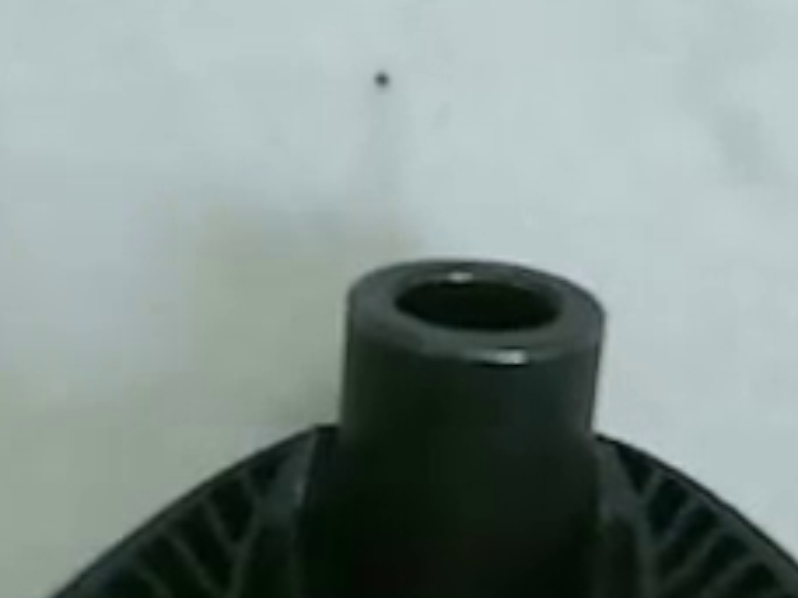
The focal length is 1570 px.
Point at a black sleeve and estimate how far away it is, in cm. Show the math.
Location: (463, 522)
Edges: (306, 524), (628, 524)
Apparent span = 628 - 306 = 322 px
Physical span ~ 2.5 cm
Depth = focal length * physical span / apparent span = 1570 * 2.5 / 322 = 12.2 cm
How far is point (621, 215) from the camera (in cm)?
13.4
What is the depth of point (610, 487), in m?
0.120
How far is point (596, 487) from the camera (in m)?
0.121
